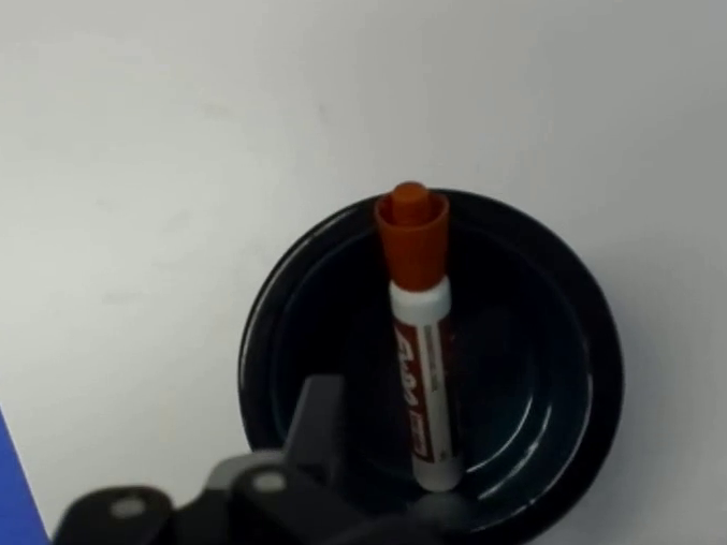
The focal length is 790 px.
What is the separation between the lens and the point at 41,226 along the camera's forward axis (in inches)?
12.62

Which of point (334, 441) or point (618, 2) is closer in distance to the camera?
point (334, 441)

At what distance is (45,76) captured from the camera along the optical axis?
12.90 inches

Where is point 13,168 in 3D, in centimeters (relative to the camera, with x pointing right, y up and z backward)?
(-13.9, 4.1, -32.4)

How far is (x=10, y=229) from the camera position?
321 millimetres

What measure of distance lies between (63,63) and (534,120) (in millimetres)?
189

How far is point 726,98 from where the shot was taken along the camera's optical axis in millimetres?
304

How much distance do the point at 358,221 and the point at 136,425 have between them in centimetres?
14.5

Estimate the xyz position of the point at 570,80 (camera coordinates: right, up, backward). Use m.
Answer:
(0.081, 0.075, -0.310)

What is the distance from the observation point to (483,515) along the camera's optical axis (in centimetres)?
21.3

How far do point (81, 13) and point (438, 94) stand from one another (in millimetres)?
148

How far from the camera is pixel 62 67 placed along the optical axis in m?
0.327

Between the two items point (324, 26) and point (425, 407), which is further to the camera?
point (324, 26)

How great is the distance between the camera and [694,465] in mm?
288

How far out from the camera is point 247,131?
1.044ft

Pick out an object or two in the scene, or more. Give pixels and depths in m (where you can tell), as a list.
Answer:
- counter [680, 131]: 0.304 m
- red marker [425, 355]: 0.227 m
- mug [522, 355]

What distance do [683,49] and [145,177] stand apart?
0.712 feet

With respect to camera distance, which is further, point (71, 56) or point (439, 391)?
point (71, 56)
